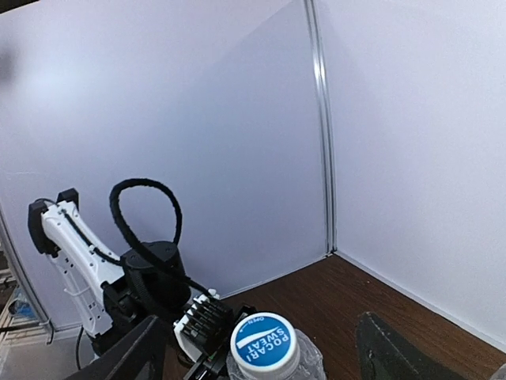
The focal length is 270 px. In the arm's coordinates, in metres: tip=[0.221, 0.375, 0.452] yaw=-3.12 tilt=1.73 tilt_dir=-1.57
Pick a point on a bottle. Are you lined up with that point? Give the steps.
Bottle: at (267, 348)
Going straight down, the gripper lands at: (267, 364)
Gap right in the image: about 0.001 m
Gap up in the image: about 0.007 m
Image right, in the arm's axes = (cos(yaw), sin(yaw)) = (cos(-3.12), sin(-3.12)) = (-1.000, -0.022)
Image up, in the arm's axes = (-sin(yaw), cos(yaw)) = (0.022, -1.000)
Move = gap right * image right + gap up * image up = 0.001 * (-1.000, -0.022) + 0.007 * (0.022, -1.000) = (-0.001, -0.007) m
New position = tip + move = (0.221, 0.375) + (-0.001, -0.007) = (0.220, 0.368) m
Length of the move = sqrt((-0.001)^2 + (-0.007)^2) = 0.007 m
Lined up (within 0.02 m)? 0.007 < 0.02, so yes
